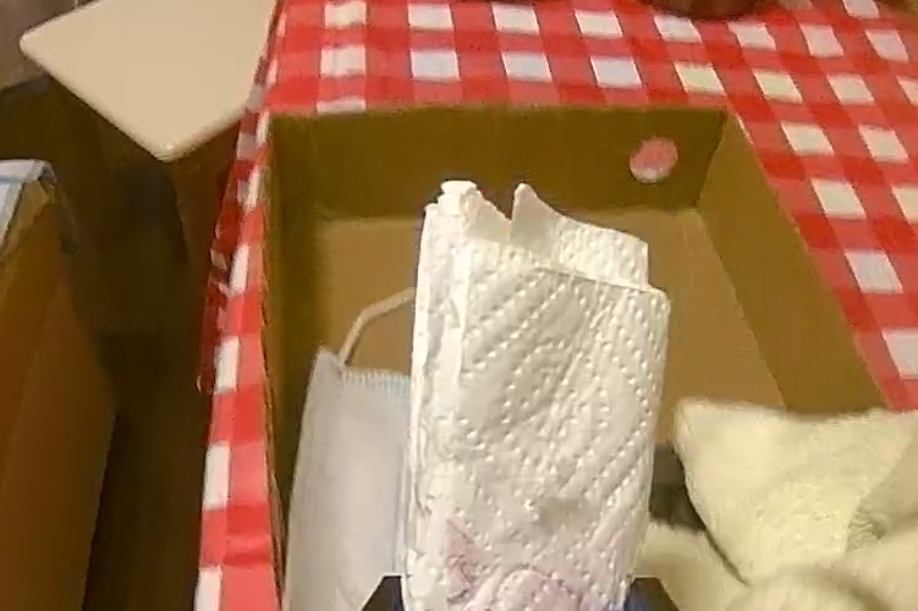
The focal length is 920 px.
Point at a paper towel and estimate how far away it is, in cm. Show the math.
Pixel: (538, 317)
Endpoints: (409, 507), (640, 537)
Apparent span = sqrt((640 - 409)^2 + (537 - 507)^2) = 233 px
Real span ≈ 3.8 cm
Distance from the camera = focal length * real span / apparent span = 920 * 3.8 / 233 = 15.0 cm
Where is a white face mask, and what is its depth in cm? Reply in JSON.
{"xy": [348, 488], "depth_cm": 28.4}
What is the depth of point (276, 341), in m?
0.319
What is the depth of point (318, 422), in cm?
31.4
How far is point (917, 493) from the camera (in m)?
0.181
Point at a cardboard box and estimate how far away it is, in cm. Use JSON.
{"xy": [756, 323], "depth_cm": 40.4}
